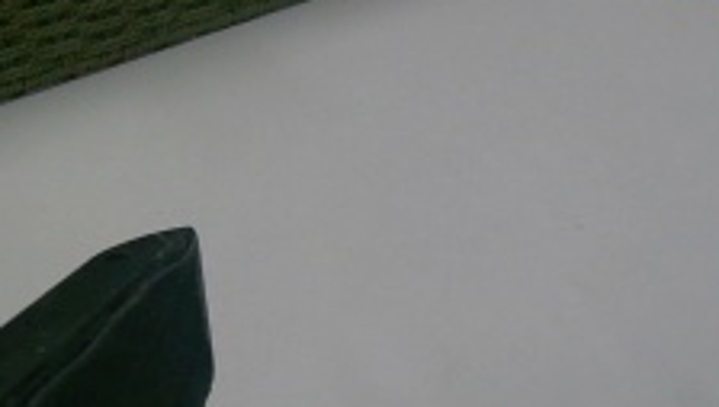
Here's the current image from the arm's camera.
nearer the camera, the surface at (113,168) or the surface at (624,229)	surface at (624,229)
the surface at (701,165) camera depth (m)	0.285
the surface at (637,165) vs the surface at (582,1) nearer	surface at (637,165)
sensor-to-surface at (223,43) distance (m)	0.446
distance the surface at (113,168) to the surface at (637,165) (m)	0.242
